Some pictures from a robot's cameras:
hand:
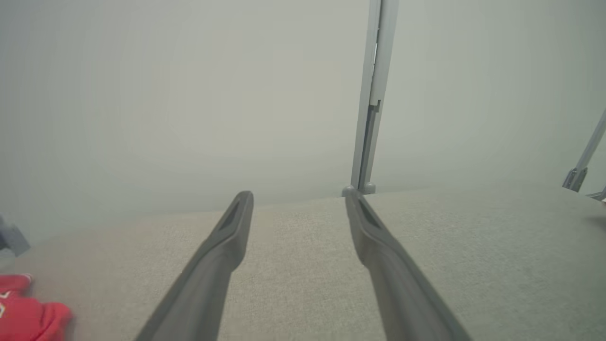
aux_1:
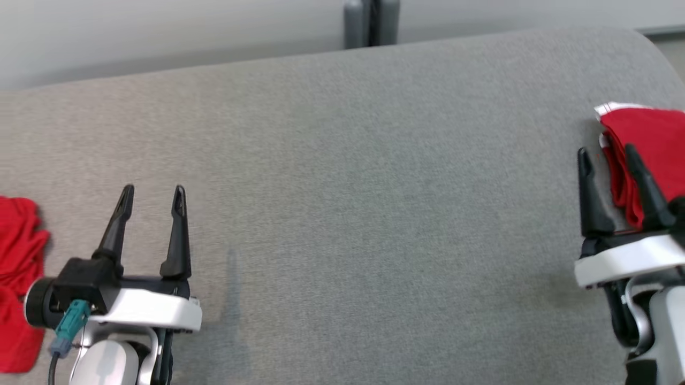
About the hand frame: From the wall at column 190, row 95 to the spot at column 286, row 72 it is 23.7 centimeters.
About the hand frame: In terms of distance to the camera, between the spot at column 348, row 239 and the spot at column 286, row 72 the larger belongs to the spot at column 286, row 72.
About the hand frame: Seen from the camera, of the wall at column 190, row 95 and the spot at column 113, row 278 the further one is the wall at column 190, row 95.
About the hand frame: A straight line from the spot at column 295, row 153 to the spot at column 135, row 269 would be 46.9 centimeters long.
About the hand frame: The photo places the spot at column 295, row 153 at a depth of 66.5 centimeters.
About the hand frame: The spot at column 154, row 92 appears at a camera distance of 52.4 centimeters.
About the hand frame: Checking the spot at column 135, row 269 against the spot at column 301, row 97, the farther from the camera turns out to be the spot at column 301, row 97.
